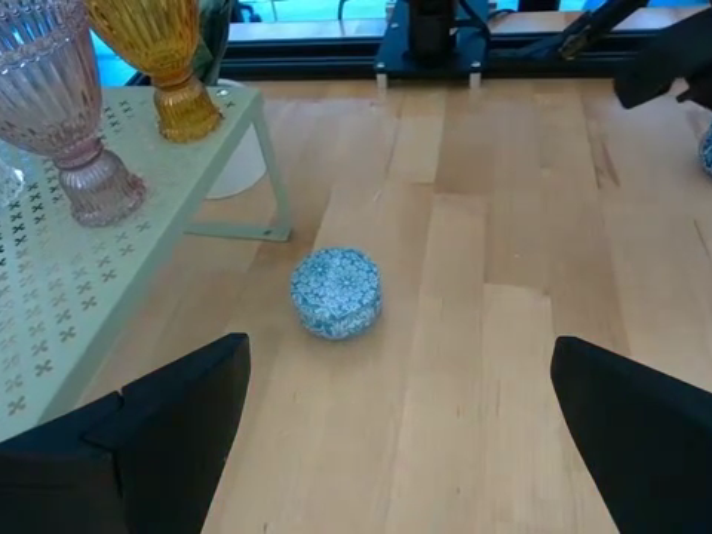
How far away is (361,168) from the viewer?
0.468 metres

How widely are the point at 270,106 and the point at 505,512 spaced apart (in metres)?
0.479

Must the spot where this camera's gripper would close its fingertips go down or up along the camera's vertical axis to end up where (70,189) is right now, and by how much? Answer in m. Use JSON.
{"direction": "up", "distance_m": 0.058}

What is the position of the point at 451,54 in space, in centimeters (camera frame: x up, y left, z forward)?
(24.3, -10.9, 54.8)

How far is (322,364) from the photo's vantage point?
330mm

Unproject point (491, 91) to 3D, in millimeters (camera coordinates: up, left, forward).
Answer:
(195, -151, 534)

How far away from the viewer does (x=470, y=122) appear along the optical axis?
49.8 centimetres

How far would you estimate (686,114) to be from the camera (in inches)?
18.46

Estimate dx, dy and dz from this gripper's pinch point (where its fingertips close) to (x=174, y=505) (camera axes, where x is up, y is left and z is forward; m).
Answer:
(-0.017, 0.038, -0.036)

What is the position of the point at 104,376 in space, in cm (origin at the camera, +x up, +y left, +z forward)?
(-7.8, 18.0, 34.1)

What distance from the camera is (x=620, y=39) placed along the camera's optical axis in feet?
1.758

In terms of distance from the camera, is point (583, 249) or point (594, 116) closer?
point (583, 249)

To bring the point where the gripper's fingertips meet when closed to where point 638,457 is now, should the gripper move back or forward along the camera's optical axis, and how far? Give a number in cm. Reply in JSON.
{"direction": "back", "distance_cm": 3.1}

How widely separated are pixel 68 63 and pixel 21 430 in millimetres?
139

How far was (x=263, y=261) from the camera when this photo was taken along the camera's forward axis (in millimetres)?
400

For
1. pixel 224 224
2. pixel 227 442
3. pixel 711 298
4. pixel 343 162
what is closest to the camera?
pixel 227 442

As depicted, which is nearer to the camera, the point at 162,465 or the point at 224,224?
the point at 162,465

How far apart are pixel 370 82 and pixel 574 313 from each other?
0.375m

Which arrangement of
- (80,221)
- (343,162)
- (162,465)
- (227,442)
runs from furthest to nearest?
(343,162), (80,221), (227,442), (162,465)

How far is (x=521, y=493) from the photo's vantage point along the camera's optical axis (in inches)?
10.32

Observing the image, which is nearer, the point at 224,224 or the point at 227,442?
the point at 227,442

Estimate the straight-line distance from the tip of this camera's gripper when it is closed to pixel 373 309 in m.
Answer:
0.215

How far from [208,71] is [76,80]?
0.217m

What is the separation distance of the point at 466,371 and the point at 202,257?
238 millimetres

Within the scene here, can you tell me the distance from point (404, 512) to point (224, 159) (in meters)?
0.225

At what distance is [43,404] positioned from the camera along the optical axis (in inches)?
6.87

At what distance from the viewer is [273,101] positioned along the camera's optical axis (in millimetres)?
568
